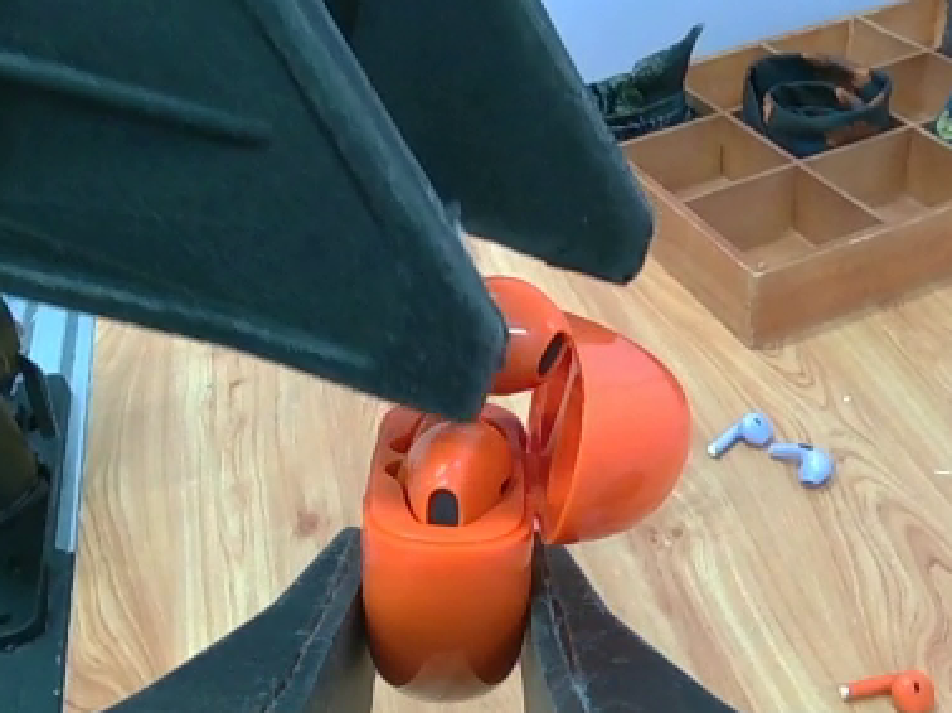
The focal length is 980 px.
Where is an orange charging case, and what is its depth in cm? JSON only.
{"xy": [598, 452], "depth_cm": 10.7}
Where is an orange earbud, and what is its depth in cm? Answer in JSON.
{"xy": [537, 326], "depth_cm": 12.1}
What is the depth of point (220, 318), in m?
0.108
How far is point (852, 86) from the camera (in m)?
0.622
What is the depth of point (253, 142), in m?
0.101
